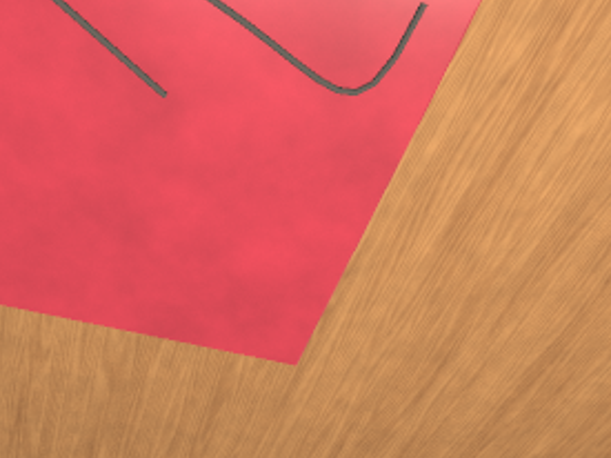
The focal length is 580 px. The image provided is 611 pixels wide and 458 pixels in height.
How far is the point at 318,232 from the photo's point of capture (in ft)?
1.299

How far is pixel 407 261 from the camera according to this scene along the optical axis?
1.445 m

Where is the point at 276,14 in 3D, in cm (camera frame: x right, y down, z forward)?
(-1.6, -11.6, 31.0)

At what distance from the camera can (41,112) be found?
33.0 centimetres

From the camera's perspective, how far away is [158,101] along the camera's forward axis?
332mm

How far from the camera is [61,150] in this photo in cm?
34.5

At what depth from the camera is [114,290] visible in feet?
1.347

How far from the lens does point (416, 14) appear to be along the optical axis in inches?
12.36

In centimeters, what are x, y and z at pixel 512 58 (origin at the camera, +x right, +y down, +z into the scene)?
(40.6, -33.8, 116.8)

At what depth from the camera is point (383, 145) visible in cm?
36.2

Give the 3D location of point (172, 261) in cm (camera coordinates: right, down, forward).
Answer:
(-9.3, 2.2, 40.0)

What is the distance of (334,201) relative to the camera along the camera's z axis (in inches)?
15.06
